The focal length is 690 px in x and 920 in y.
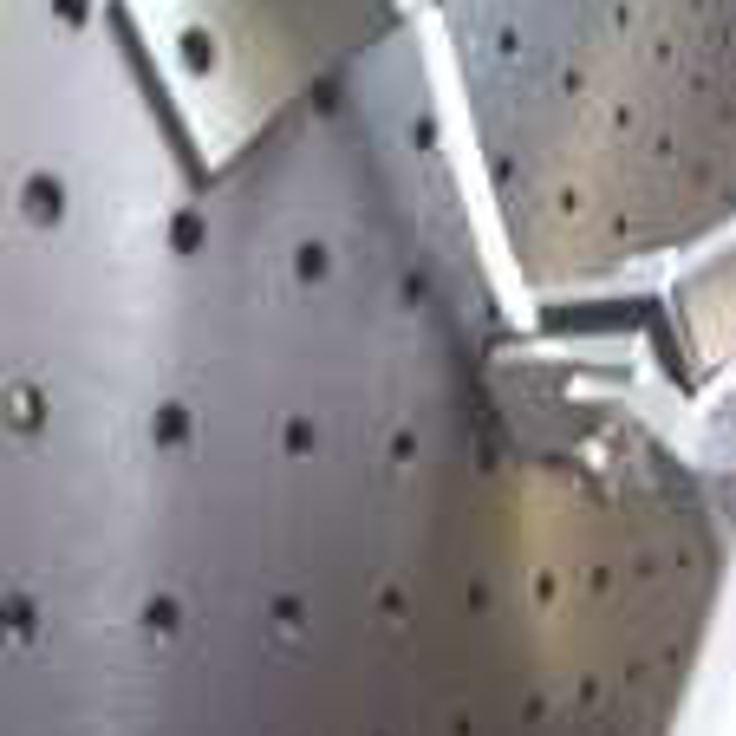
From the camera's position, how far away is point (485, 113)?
0.16 m

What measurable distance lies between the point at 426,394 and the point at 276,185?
0.157ft

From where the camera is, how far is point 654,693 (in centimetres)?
21.5

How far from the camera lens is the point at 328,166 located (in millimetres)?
133

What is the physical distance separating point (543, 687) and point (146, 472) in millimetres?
120

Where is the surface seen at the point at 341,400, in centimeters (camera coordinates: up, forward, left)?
(-0.5, 13.6, 0.5)

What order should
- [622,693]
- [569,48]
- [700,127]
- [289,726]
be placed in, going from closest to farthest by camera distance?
[289,726]
[569,48]
[622,693]
[700,127]

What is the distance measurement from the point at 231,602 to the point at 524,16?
0.422 feet

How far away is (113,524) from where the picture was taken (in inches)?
4.30

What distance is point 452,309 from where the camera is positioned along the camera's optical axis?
0.15 meters

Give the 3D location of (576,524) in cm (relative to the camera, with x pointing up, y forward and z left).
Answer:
(-3.3, 18.2, -5.8)

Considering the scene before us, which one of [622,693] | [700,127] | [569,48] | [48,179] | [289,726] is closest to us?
[48,179]

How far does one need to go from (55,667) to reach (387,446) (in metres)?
0.07

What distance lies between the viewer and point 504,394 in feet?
0.47

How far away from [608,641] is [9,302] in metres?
0.18

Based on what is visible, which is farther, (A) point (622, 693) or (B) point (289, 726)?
(A) point (622, 693)

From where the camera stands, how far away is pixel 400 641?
0.480 ft

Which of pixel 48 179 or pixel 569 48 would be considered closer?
pixel 48 179

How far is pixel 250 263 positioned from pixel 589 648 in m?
0.13

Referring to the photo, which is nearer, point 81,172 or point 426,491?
point 81,172

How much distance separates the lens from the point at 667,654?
223 millimetres

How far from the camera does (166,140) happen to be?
113mm

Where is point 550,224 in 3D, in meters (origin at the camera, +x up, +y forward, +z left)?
(0.028, 0.173, -0.047)
